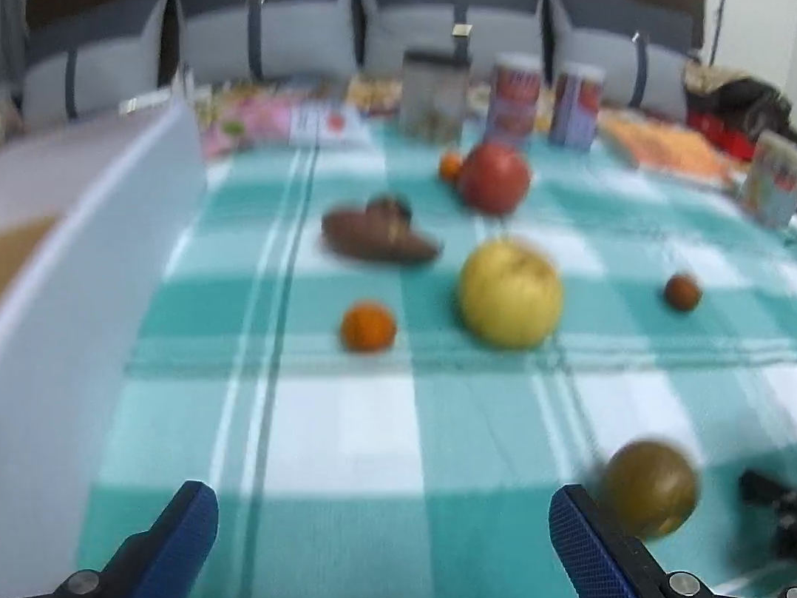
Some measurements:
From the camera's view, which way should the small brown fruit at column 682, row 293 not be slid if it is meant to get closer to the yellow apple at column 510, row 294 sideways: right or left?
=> right
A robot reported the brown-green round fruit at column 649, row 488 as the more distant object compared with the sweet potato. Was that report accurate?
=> no
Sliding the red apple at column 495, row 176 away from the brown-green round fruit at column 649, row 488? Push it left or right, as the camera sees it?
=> left
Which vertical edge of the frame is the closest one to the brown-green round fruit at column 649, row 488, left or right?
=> right
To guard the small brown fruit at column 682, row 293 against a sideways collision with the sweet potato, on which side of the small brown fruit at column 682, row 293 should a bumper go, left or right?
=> left
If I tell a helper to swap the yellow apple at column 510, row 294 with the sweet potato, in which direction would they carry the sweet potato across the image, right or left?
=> right
